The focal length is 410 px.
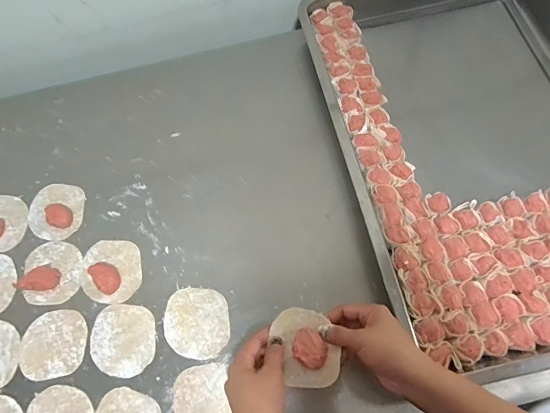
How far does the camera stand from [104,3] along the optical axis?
622mm

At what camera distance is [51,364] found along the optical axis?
502mm

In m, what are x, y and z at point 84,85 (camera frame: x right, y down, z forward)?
(-0.313, -0.198, 0.668)

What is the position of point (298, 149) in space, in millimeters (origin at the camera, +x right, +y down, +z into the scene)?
(35, -84, 603)

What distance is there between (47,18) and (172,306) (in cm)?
47.2

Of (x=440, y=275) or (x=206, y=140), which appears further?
(x=206, y=140)

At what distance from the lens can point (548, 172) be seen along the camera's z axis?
0.567m

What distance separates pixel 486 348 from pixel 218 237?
1.139 feet

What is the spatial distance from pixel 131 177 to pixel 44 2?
29.0cm

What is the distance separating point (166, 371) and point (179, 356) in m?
0.022

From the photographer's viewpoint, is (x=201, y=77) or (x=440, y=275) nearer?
(x=440, y=275)

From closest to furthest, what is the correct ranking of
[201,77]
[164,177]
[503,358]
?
[503,358], [164,177], [201,77]

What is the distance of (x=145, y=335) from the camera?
50.6 centimetres

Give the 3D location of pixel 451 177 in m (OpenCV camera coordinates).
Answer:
(0.247, -0.041, 0.570)

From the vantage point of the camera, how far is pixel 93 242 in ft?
1.850

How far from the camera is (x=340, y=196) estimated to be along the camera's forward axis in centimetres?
57.2

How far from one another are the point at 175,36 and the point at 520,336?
65.6 centimetres

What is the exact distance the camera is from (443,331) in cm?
45.4

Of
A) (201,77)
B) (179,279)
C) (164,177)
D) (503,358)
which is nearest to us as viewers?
(503,358)

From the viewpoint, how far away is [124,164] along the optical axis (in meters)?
0.604

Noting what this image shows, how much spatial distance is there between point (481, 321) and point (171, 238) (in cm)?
39.6

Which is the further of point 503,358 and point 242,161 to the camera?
point 242,161

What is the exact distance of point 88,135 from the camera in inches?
24.94
